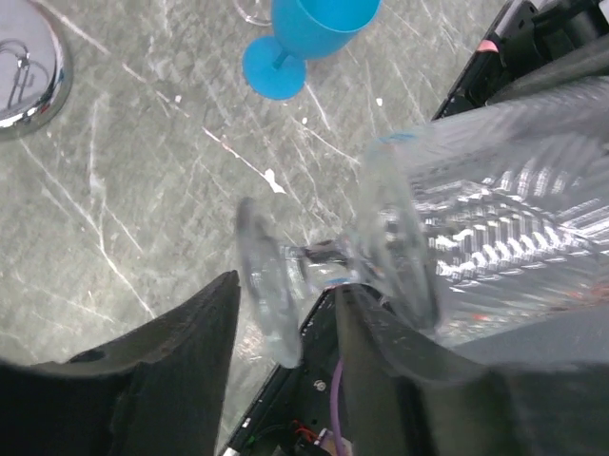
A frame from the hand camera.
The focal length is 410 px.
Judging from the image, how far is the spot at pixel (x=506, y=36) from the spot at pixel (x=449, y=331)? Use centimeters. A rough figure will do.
My estimate is 61 centimetres.
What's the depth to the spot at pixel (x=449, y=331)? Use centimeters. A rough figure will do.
About 11 centimetres.
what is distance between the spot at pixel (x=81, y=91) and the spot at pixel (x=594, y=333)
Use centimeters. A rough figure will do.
~77 centimetres
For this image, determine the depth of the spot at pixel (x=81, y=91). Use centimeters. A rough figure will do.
The depth is 40 centimetres.
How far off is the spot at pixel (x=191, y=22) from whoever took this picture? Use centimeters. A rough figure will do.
That's 44 centimetres.
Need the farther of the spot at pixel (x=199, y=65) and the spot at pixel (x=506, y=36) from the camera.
The more distant is the spot at pixel (x=506, y=36).
